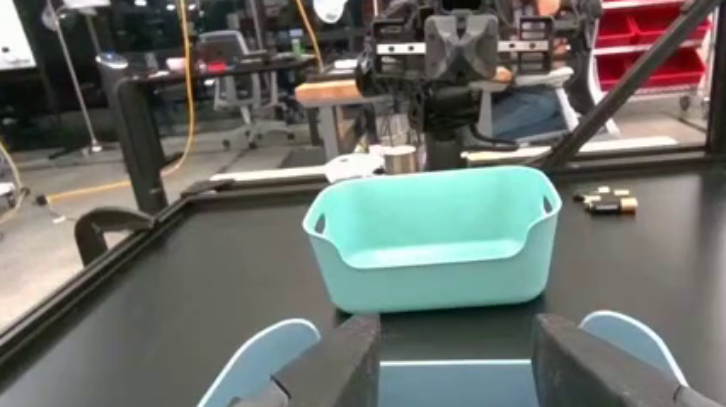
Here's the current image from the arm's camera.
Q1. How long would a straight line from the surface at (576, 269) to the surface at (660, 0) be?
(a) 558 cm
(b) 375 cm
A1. (b) 375 cm

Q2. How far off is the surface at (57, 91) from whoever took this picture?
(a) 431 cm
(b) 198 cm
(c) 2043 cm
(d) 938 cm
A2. (a) 431 cm

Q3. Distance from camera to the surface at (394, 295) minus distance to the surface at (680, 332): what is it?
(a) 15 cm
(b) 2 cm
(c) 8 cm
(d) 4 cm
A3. (c) 8 cm

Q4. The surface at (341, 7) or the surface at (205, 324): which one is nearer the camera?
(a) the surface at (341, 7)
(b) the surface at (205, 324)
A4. (b) the surface at (205, 324)

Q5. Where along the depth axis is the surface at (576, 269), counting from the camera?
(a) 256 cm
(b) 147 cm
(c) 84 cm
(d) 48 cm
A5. (d) 48 cm

